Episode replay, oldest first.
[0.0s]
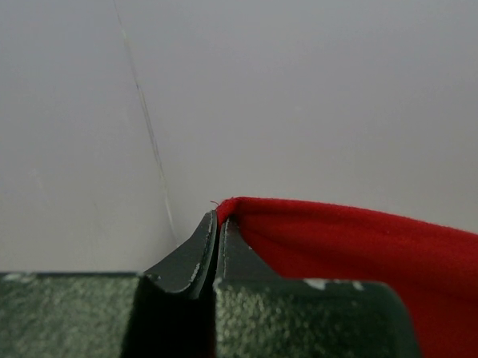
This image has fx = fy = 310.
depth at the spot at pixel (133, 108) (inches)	13
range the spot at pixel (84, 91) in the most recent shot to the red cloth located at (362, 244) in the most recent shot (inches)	10
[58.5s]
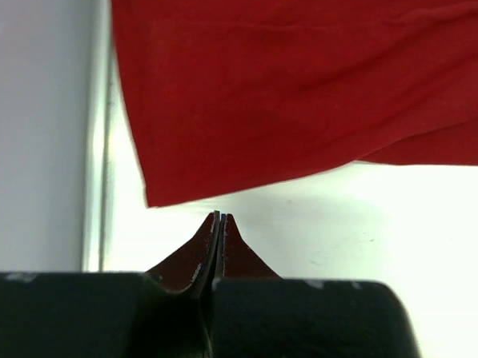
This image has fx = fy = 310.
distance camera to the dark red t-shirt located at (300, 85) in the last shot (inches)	10
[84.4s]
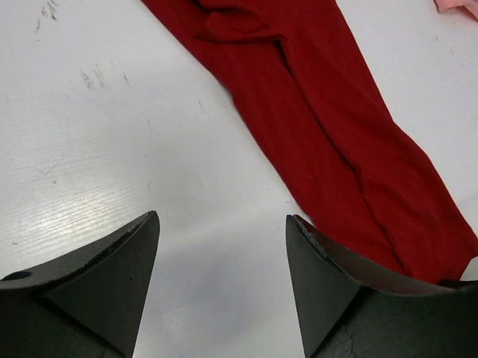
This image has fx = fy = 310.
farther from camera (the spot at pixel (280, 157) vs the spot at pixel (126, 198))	spot at pixel (280, 157)
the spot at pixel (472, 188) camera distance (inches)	19
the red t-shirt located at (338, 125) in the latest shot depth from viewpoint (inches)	16
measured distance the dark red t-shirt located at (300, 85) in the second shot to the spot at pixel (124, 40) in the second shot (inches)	6
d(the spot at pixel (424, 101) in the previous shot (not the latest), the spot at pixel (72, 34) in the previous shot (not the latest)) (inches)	12
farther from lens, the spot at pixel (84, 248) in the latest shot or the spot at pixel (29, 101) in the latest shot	spot at pixel (29, 101) in the latest shot
